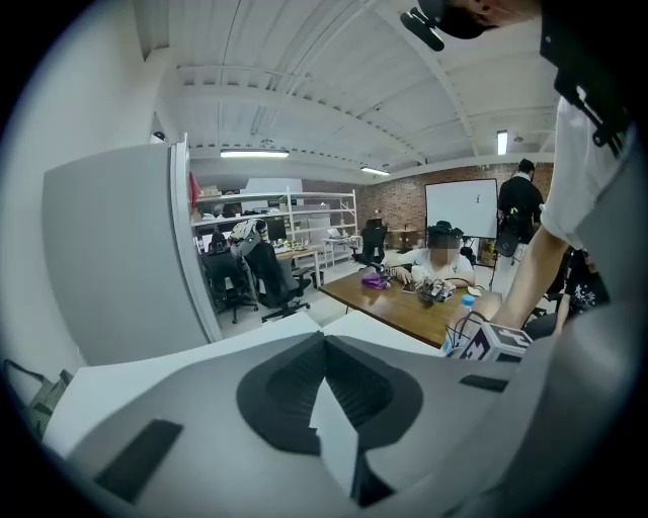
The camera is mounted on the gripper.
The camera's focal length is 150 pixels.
Q1. What's the range from the camera to the spot at pixel (198, 292) in m? Number only.
A1. 0.41

Q2. what depth is the spot at pixel (246, 175) at
I need it in m. Number only.
A2. 3.28

Q3. Determine whether the spot at pixel (220, 198) is located at a distance greater than 1.6 meters from the camera. True or false?
A3. true

